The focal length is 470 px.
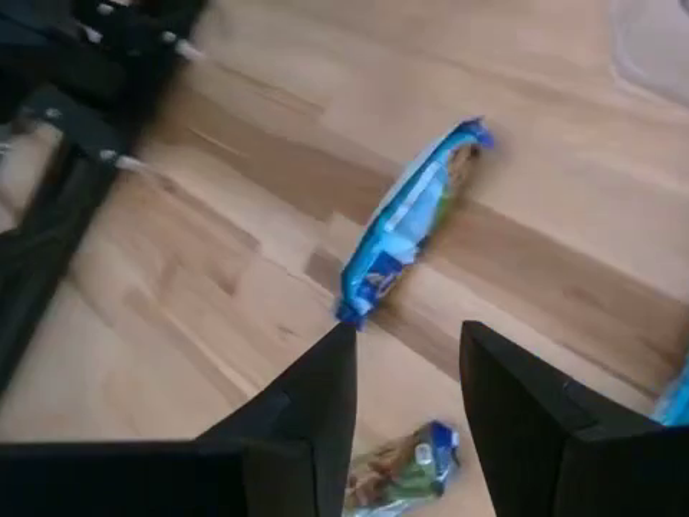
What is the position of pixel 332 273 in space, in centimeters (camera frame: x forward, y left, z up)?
(29.4, 0.7, -0.9)

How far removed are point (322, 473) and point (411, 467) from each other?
18.7cm

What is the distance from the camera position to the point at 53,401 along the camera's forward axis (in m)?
0.406

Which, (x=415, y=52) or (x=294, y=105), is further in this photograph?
(x=294, y=105)

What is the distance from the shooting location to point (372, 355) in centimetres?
27.1

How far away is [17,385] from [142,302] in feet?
0.574

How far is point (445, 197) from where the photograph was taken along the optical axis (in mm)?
249

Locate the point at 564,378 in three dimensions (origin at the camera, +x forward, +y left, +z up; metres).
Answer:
(0.074, -0.036, -0.019)

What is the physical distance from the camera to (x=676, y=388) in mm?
187

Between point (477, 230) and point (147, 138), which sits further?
point (147, 138)

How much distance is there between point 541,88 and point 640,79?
4.8 cm

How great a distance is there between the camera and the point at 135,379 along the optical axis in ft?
1.187

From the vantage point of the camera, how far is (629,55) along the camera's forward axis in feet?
0.760

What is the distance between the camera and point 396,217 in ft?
0.825

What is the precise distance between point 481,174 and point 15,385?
0.453m

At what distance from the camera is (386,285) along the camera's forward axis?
261mm

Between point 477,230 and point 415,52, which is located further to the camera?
point 415,52

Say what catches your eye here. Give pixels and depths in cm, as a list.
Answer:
- greenish bar (398, 474): 23.5 cm
- blue-silver bar (414, 223): 25.2 cm
